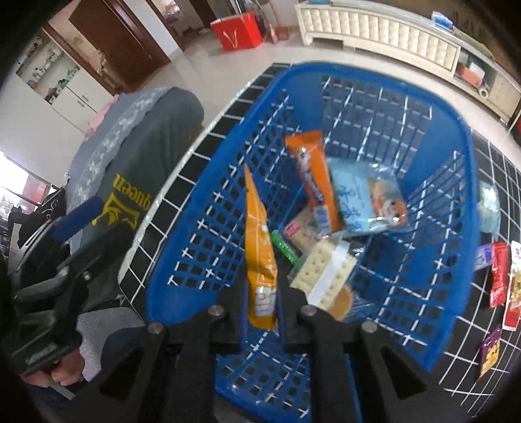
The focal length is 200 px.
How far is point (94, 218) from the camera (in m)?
0.13
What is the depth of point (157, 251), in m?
0.28
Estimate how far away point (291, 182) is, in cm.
23.8
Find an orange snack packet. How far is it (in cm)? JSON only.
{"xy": [259, 247], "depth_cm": 10.5}
